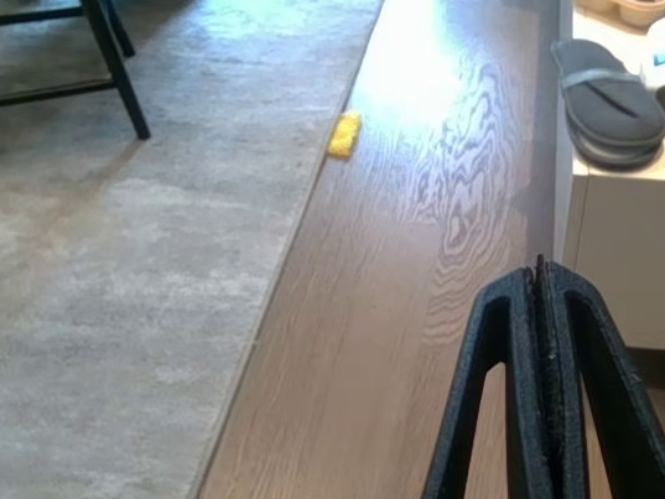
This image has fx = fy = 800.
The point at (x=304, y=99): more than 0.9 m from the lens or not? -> Yes
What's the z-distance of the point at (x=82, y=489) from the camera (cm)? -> ~113.8 cm
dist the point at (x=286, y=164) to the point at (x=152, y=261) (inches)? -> ~13.8 in
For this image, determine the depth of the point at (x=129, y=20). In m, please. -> ~2.185 m
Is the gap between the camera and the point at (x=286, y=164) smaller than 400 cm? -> Yes
